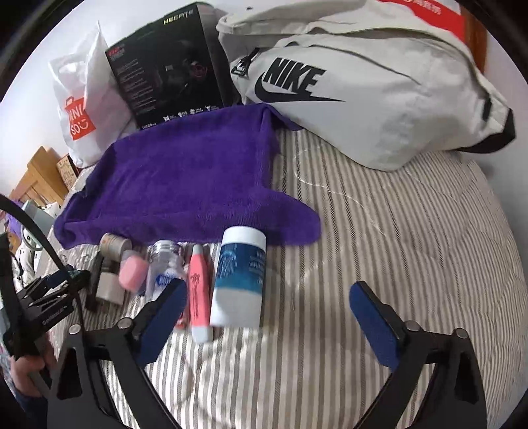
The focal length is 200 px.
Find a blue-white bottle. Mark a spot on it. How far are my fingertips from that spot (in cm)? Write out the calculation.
Where the fingertips would meet: at (269, 280), depth ≈ 12.9 cm
Blue-white bottle: at (239, 280), depth ≈ 13.2 cm
Forward = object depth - fingertip depth = 13.2 - 12.9 = 0.3 cm
Right of the fingertips ≈ -2.0 cm
Down from the fingertips ≈ 0.2 cm
Total distance = sqrt(forward^2 + right^2 + down^2) = sqrt(0.3^2 + (-2.0)^2 + 0.2^2) = 2.0 cm
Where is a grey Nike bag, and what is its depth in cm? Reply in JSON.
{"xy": [363, 89], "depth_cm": 14.6}
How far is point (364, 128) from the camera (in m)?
0.175
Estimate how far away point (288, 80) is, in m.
0.201
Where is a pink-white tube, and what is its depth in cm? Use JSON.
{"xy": [200, 294], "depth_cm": 15.1}
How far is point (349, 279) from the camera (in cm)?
15.3
